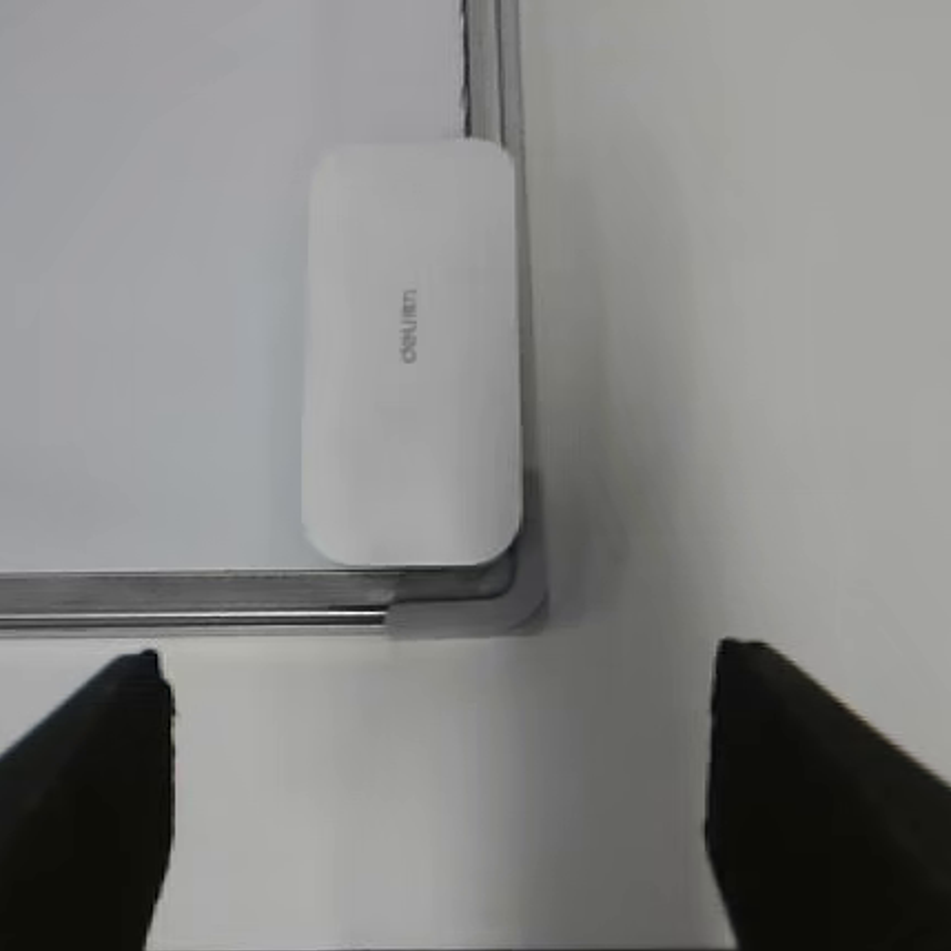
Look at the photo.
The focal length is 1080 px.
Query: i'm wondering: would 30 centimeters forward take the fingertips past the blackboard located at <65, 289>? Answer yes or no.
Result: Yes
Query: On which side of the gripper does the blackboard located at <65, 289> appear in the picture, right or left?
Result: left
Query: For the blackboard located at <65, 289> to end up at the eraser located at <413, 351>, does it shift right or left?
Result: right
